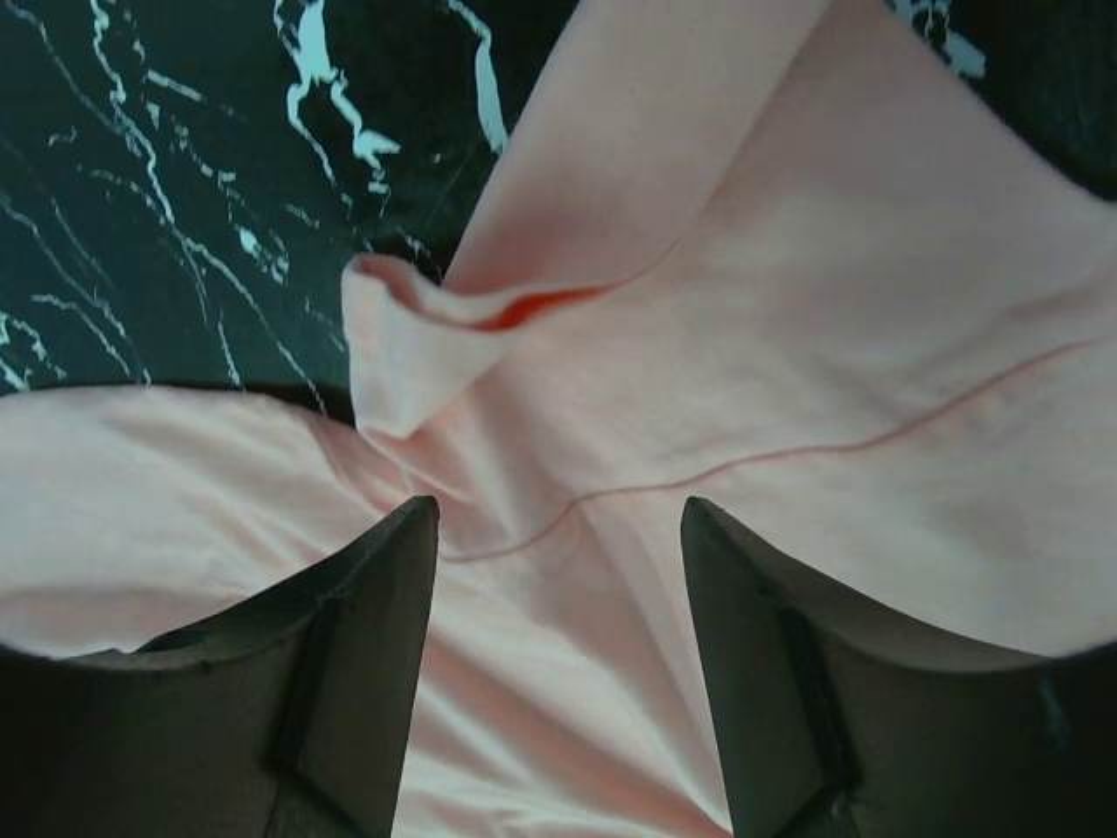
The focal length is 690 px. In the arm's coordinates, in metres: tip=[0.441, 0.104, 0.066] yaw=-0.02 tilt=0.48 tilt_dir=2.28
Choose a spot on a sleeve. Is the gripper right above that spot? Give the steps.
Sleeve: pixel (437, 332)
Where the gripper would land: (623, 403)
Gap right in the picture ≈ -0.043 m
Gap up in the picture ≈ 0.026 m
Picture right, in the arm's axes = (cos(yaw), sin(yaw)) = (cos(-0.02), sin(-0.02)) = (1.000, -0.020)
Picture up, in the arm's axes = (-sin(yaw), cos(yaw)) = (0.020, 1.000)
Move = gap right × picture right + gap up × picture up = -0.043 × (1.000, -0.020) + 0.026 × (0.020, 1.000) = (-0.042, 0.027) m
Goal = tip + move = (0.441, 0.104) + (-0.042, 0.027) = (0.399, 0.131) m
Distance to move = √((-0.042)² + 0.027²) = 0.050 m
Lined up (within 0.02 m)? 0.050 ≥ 0.02, so no
